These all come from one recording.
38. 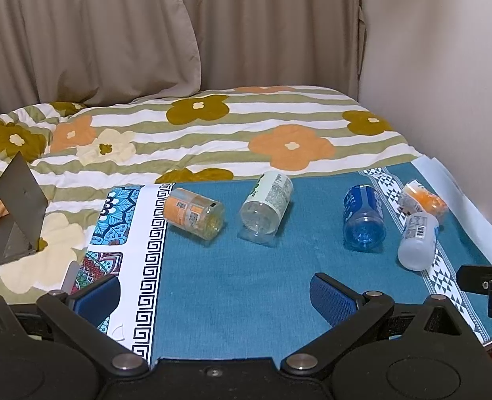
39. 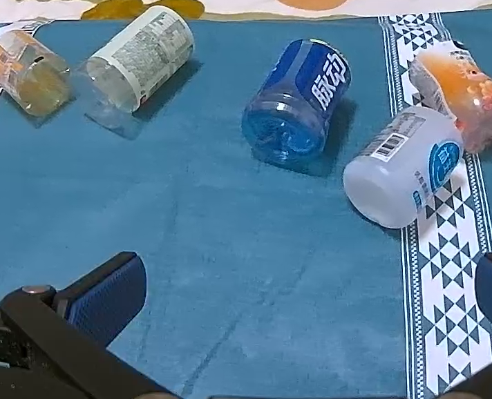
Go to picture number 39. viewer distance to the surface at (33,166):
0.424 m
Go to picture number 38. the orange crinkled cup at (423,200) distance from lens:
0.426 m
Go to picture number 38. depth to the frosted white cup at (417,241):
0.356 m
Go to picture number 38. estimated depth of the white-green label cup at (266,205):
0.410 m
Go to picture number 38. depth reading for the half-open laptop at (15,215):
0.555 m
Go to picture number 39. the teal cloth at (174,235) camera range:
0.373 m
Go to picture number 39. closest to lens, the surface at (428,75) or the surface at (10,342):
the surface at (10,342)
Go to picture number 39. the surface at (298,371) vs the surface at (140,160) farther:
the surface at (140,160)
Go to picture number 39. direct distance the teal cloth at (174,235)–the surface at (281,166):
0.098 m
